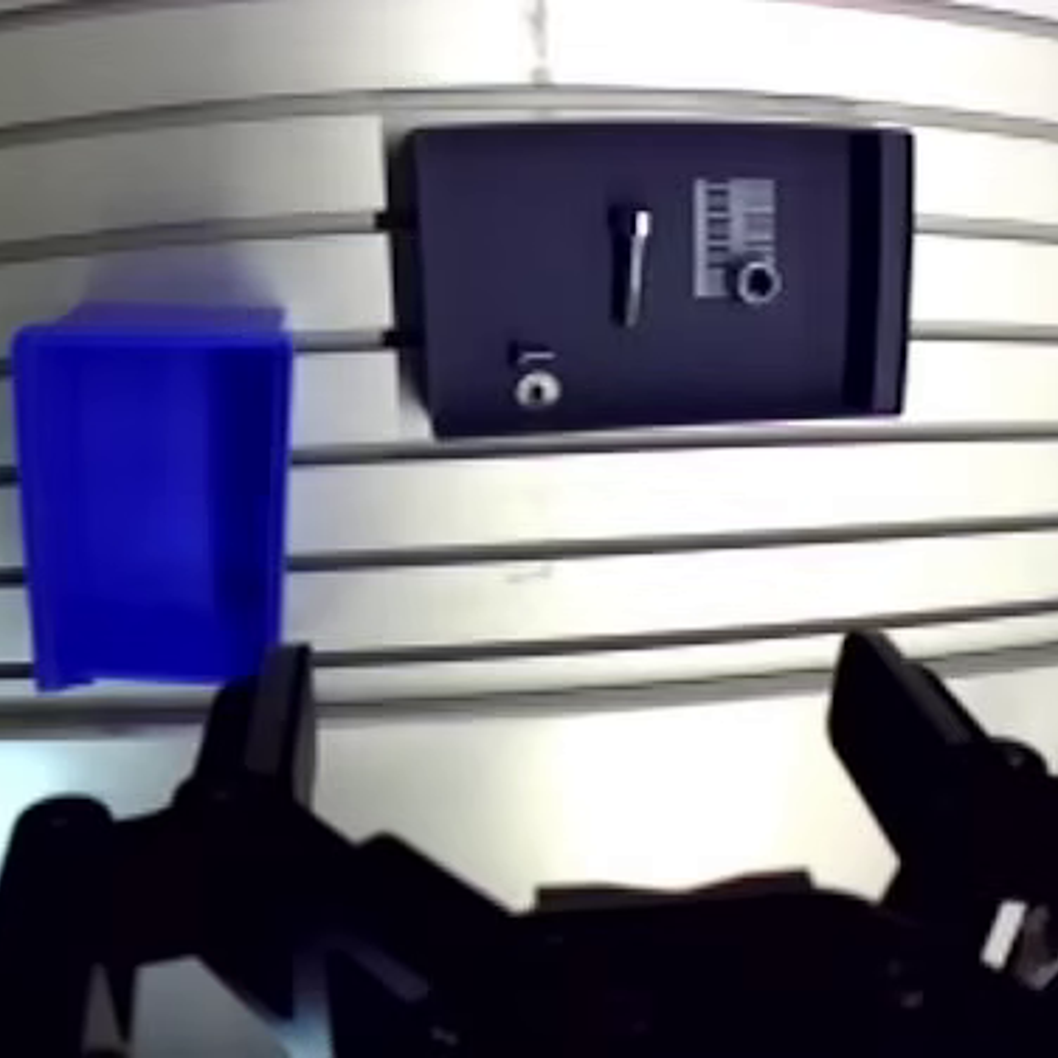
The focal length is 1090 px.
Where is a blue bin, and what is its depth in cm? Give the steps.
Location: (150, 493)
Edge pixels: (149, 277), (164, 682)
Size in pixels = sqrt((164 - 149)**2 + (682 - 277)**2) = 405 px
Real size ~ 17.4 cm
Distance from the camera = focal length * real size / size in pixels = 1090 * 17.4 / 405 = 46.8 cm
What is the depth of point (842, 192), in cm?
41.8
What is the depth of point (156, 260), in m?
0.43
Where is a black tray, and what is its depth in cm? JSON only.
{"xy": [457, 279], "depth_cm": 43.1}
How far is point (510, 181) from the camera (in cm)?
41.7
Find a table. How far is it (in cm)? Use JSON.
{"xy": [749, 564], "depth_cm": 49.2}
